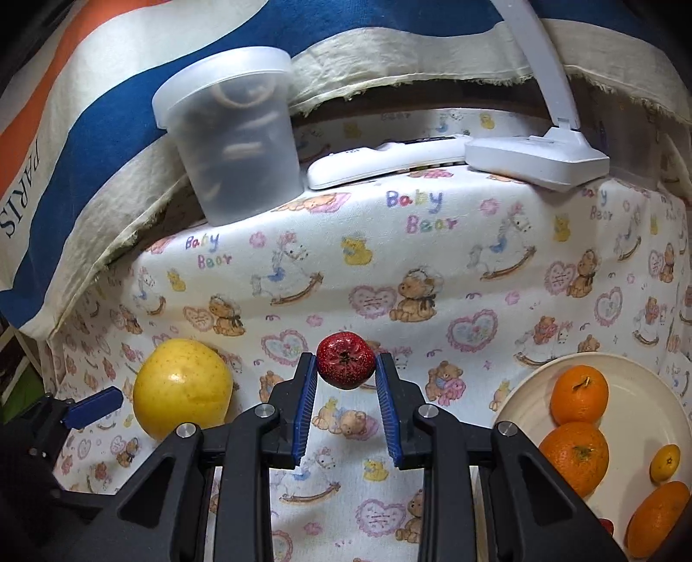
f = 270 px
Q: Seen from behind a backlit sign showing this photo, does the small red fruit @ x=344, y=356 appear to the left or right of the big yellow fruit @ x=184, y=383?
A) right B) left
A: B
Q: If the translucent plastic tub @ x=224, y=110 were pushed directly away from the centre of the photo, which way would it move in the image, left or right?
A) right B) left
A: B
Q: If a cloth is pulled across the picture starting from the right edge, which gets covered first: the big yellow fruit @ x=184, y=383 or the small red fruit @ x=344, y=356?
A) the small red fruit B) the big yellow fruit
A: A
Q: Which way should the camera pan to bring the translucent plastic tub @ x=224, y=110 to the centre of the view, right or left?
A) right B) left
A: B
